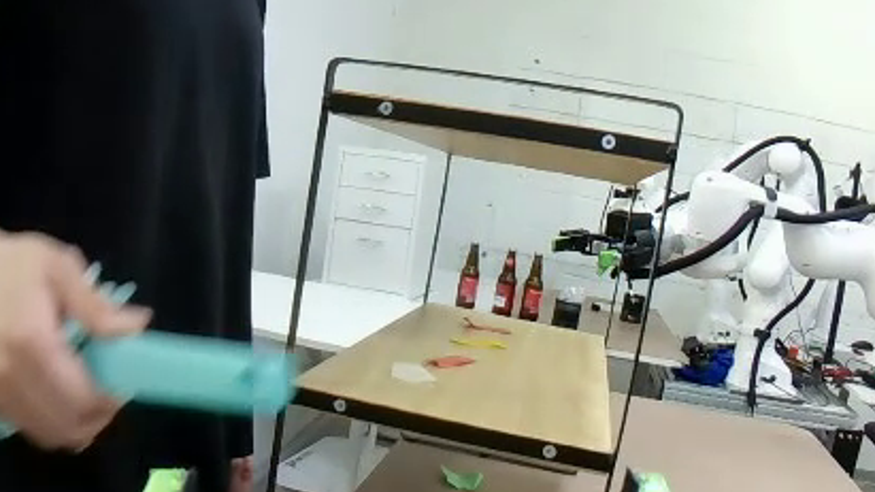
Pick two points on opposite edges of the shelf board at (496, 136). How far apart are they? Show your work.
Actual size ≈ 19.8 cm
Edges: (328, 108), (666, 166)
Apparent size = √((666 - 328)² + (166 - 108)²) = 343 px
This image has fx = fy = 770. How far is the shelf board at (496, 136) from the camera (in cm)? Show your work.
Depth = focal length × actual size / apparent size = 770 × 19.8 / 343 = 44.4 cm
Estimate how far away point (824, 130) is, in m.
3.664
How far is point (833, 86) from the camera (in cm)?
364.5
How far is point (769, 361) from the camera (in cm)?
218.9
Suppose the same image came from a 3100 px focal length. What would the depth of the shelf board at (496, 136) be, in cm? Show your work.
Depth = focal length × actual size / apparent size = 3100 × 19.8 / 343 = 179.0 cm
